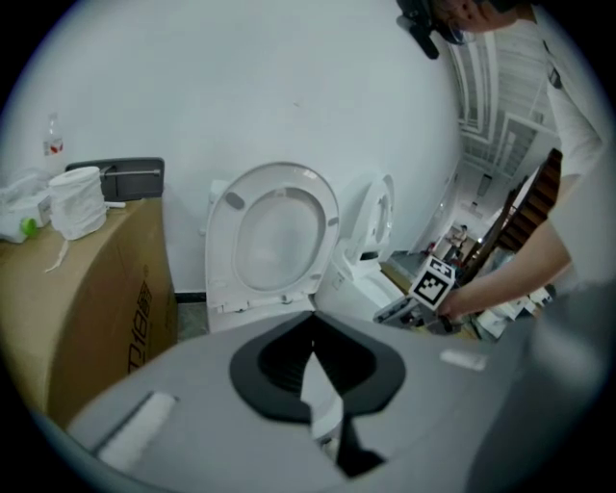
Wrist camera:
Report the point-to-point distance between the surface at (191, 235) and the surface at (309, 206). [cm] Format: JSON Answer: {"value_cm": 50.7}
How far away does the surface at (191, 235) sit from the point where this was shot in cm? Format: JSON Answer: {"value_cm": 49.9}
Check which of the surface at (309, 206) and the surface at (185, 267) is farther from the camera. Format: JSON Answer: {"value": "surface at (185, 267)"}
Find the distance between the surface at (212, 154) and the camera. [cm] Format: JSON Answer: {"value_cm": 39.6}
How much is the distance from the surface at (295, 194) to the surface at (279, 236) in cm? Format: JSON Answer: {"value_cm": 11.4}
Camera-wise, the surface at (295, 194) or the surface at (286, 115), which is closer? Format: JSON Answer: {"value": "surface at (295, 194)"}
How far into the scene is the surface at (279, 236), counting from the camera in cm? Format: JSON Answer: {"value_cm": 36.5}
